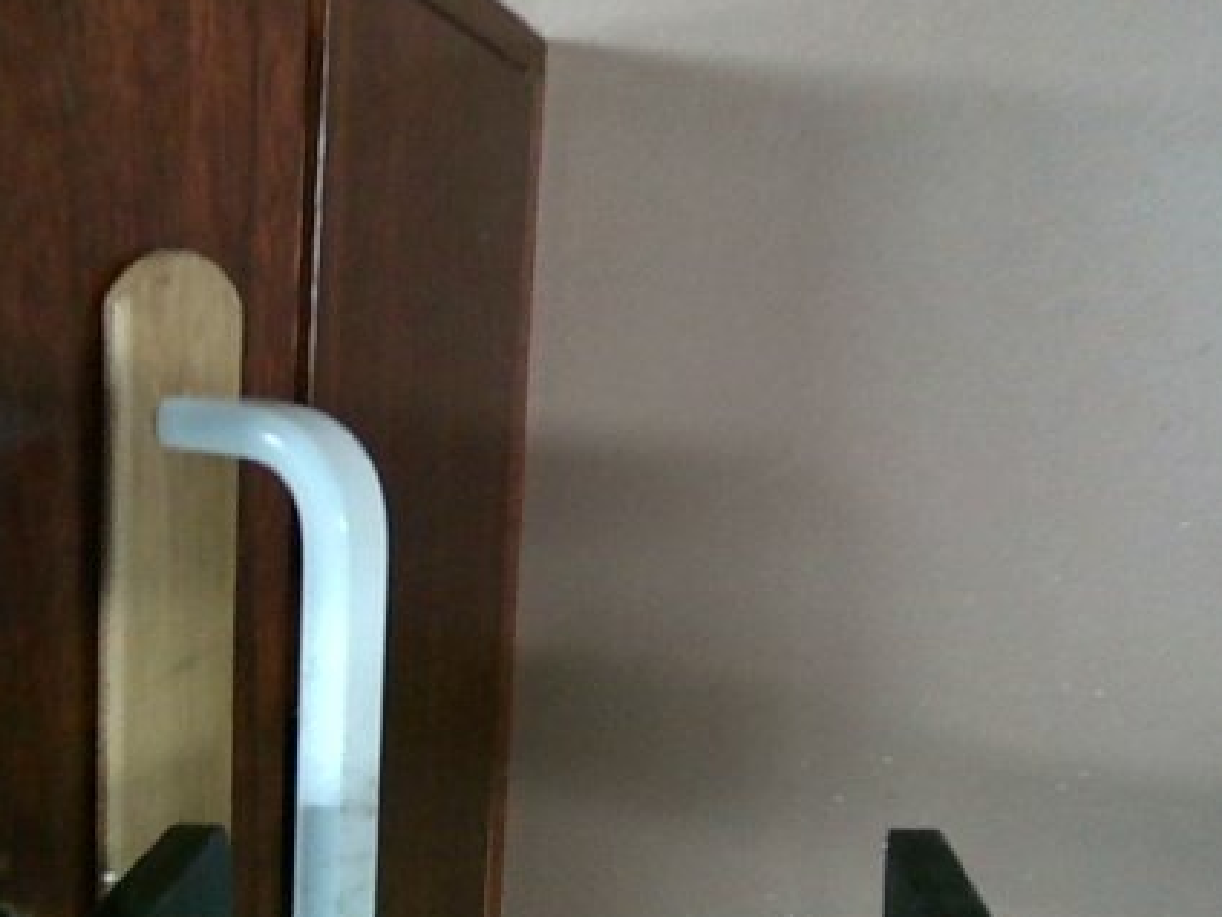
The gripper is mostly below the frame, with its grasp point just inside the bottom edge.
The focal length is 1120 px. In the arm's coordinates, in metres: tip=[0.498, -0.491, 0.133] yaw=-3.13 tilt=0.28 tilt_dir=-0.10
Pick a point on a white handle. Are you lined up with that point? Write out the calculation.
White handle: pixel (332, 480)
Where the gripper would land: (730, 667)
Error right in the picture: about -0.024 m
Error up in the picture: about 0.061 m
Picture right, in the arm's axes = (cos(yaw), sin(yaw)) = (cos(-3.13), sin(-3.13)) = (-1.000, -0.012)
Picture up, in the arm's axes = (-sin(yaw), cos(yaw)) = (0.012, -1.000)
Move = error right * picture right + error up * picture up = -0.024 * (-1.000, -0.012) + 0.061 * (0.012, -1.000) = (0.025, -0.061) m
New position = tip + move = (0.498, -0.491) + (0.025, -0.061) = (0.523, -0.552) m
Length of the move = sqrt(0.025^2 + (-0.061)^2) = 0.066 m
Lined up (within 0.02 m)? 0.066 >= 0.02, so no
